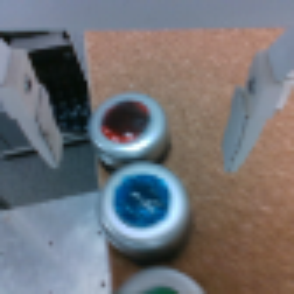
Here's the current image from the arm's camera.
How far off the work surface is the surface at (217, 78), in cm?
about 0.0 centimeters
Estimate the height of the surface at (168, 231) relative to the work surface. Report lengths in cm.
about 3.7 centimeters
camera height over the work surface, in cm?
about 28.2 centimeters
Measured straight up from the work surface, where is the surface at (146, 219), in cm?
about 4.1 centimeters
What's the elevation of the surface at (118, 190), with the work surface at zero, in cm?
about 4.2 centimeters
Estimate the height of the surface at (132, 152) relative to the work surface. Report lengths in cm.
about 3.6 centimeters
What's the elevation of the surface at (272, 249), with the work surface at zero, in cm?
about 0.0 centimeters
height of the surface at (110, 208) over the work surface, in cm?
about 4.2 centimeters
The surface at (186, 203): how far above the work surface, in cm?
about 3.5 centimeters
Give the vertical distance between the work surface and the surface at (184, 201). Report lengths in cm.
about 3.6 centimeters
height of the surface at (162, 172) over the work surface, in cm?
about 3.9 centimeters
